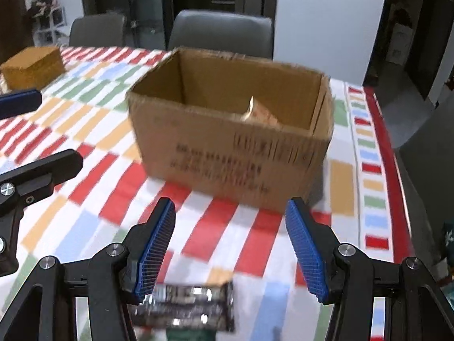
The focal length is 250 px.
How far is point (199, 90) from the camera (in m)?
0.41
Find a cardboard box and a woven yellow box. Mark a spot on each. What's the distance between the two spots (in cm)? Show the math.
Cardboard box: at (181, 133), depth ≈ 27.1 cm
Woven yellow box: at (33, 67), depth ≈ 53.4 cm
Difference across the image ≈ 56.8 cm
Depth difference = 53.4 − 27.1 = 26.3 cm
Distance = √(difference across the image² + depth difference²) = √(56.8² + 26.3²) = 62.6 cm
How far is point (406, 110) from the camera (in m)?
1.92
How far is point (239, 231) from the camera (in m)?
0.30
